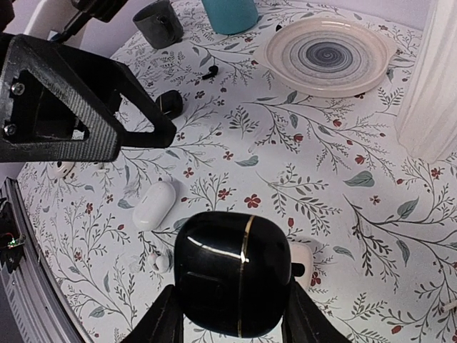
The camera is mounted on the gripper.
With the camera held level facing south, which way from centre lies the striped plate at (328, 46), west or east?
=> West
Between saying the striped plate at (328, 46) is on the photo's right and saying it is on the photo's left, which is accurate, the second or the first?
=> The first
